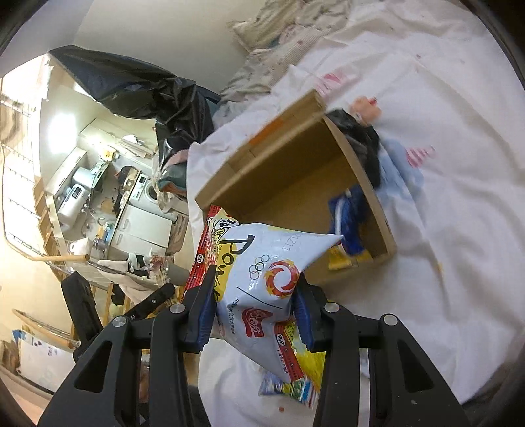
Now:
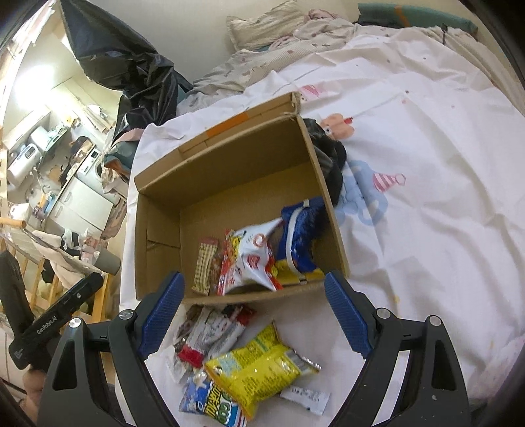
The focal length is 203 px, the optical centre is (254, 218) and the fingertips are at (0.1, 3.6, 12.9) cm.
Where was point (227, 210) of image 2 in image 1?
[283, 210]
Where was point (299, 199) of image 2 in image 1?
[342, 189]
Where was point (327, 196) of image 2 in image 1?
[365, 183]
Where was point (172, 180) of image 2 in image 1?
[231, 193]
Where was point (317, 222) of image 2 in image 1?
[359, 209]
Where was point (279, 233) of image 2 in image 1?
[329, 223]
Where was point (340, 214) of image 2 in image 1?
[383, 195]
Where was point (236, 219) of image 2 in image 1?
[292, 218]
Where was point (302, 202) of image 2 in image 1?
[344, 192]
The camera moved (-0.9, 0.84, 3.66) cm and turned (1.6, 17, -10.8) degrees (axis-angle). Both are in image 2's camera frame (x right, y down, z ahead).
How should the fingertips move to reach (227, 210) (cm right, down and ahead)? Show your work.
In image 1: (283, 210)
Lens distortion: small
Without the rotation = (283, 210) rotated by (-1.6, -17, 10.8) degrees = (223, 216)
Disparity in y = 216 − 210 = 6 px, too small to triangulate
Depth ≈ 33.4 cm
Right of the camera = (x − centre x) × depth ÷ focal length = (227 − 254) × 33.4 ÷ 203 = -4.4 cm
Down from the camera = (y − centre y) × depth ÷ focal length = (210 − 218) × 33.4 ÷ 203 = -1.3 cm
Offset = (right, down, depth) − fingertips = (-4.4, -1.3, 33.4) − (0.1, 3.6, 12.9) = (-4.5, -4.9, 20.5) cm
Between the fingers? no
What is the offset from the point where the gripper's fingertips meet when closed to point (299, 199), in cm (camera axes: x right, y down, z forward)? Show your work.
In image 1: (342, 189)
Lens distortion: too large to triangulate
Depth ≈ 28.4 cm
Right of the camera ≈ 6.4 cm
Down from the camera ≈ -2.8 cm
Offset = (right, down, depth) − fingertips = (6.4, -2.8, 28.4) − (0.1, 3.6, 12.9) = (6.3, -6.4, 15.5) cm
Between the fingers? no
